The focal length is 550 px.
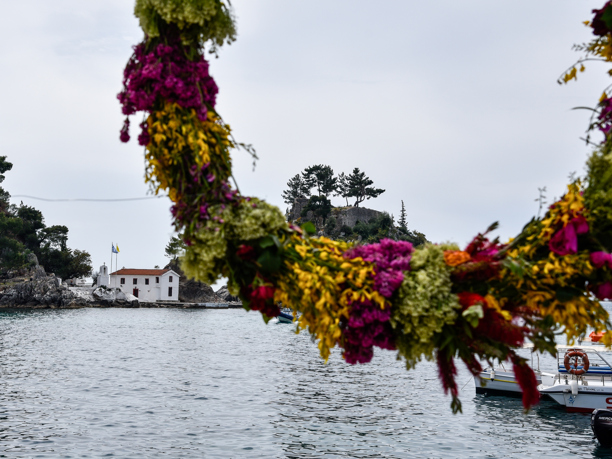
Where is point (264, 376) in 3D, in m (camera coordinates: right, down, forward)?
(-2.04, 7.24, 27.22)

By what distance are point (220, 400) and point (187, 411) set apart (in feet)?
7.00

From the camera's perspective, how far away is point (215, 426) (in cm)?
1705

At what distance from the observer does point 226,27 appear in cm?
268

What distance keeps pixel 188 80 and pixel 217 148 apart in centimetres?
34

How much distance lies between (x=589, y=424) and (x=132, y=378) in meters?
19.1

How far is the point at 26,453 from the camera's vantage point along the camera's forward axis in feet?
45.4

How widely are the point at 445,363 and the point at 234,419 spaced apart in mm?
16678

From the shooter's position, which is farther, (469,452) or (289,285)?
(469,452)

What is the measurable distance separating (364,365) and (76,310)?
58762 millimetres

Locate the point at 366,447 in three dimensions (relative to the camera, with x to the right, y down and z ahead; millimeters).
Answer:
(1667, 5972, 15032)

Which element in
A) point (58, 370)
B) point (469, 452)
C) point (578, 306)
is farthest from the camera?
point (58, 370)

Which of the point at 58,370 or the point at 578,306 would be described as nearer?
the point at 578,306

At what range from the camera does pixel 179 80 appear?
2.49 metres

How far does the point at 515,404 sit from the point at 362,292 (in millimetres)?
21823

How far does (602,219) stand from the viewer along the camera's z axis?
234cm

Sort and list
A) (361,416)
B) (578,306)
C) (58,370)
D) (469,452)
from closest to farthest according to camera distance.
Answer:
(578,306)
(469,452)
(361,416)
(58,370)

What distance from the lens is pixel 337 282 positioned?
2462 millimetres

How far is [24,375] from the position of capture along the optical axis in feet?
84.9

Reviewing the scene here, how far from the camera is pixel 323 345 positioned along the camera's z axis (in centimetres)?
247

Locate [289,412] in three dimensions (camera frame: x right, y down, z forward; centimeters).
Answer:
(-57, 641, 1929)

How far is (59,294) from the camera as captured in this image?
7830 cm
